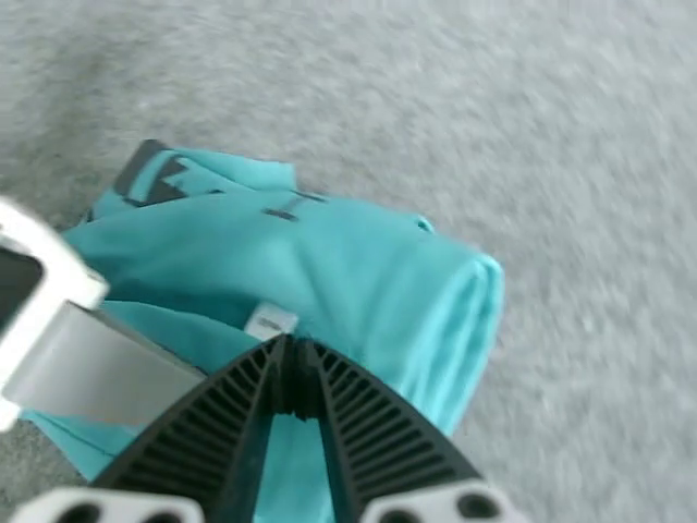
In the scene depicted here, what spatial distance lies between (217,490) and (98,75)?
0.258 metres

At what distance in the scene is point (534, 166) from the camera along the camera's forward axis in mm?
232

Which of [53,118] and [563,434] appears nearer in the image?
[563,434]

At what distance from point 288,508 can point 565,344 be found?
0.418 feet

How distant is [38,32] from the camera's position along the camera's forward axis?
0.279m

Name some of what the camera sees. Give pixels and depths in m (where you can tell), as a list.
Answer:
- shirt (359, 263)
- small white label (269, 323): 0.155 m

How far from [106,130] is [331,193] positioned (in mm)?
121

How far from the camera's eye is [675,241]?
216 mm

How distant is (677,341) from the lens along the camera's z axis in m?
0.198

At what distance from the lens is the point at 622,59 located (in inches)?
10.06

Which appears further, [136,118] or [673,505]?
[136,118]

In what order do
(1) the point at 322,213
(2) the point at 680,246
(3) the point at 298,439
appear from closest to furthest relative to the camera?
(3) the point at 298,439 → (1) the point at 322,213 → (2) the point at 680,246

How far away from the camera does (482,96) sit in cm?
24.9

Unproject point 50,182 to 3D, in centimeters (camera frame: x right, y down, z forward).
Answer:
(-14.8, -3.8, 23.8)

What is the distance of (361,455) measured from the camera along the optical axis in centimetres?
8.7

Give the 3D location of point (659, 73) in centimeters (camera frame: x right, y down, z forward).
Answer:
(15.4, -9.6, 25.1)

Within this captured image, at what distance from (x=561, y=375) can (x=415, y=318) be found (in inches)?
3.55

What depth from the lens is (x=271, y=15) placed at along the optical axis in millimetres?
277
